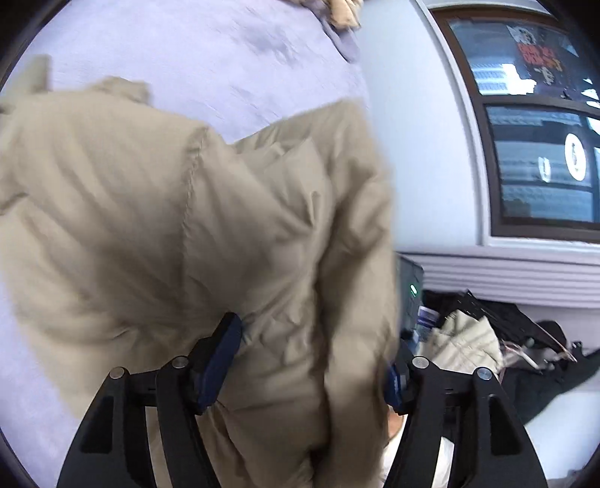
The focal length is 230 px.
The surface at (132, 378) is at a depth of 0.060 m.
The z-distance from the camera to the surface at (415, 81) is 0.762 m.
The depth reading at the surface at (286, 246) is 0.117 m.
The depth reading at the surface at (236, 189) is 0.116 m.
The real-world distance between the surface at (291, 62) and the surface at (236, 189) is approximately 0.431 m.
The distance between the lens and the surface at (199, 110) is 0.241 m.
